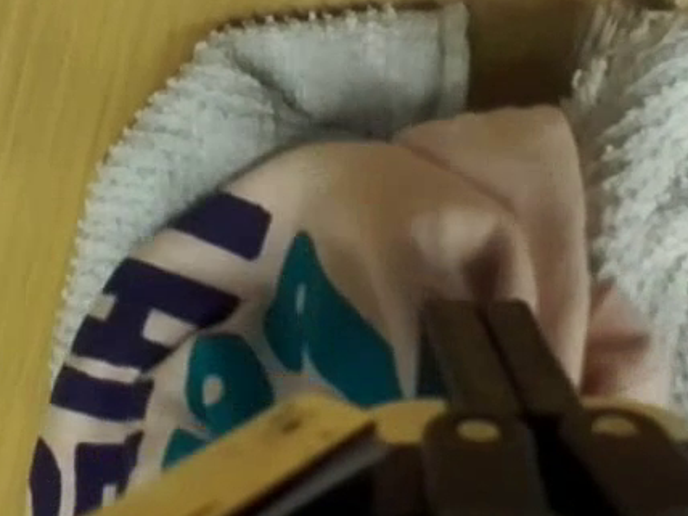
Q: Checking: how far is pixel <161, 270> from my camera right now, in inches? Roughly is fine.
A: About 9 inches.
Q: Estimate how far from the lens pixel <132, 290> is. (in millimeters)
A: About 237 millimeters.
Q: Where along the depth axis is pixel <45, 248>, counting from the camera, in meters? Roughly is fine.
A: About 0.27 meters.
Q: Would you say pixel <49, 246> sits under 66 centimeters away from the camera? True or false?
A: True.
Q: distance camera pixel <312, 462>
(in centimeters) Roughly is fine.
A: About 12 centimeters.
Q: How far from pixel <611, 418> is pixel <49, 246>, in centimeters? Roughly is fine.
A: About 17 centimeters.
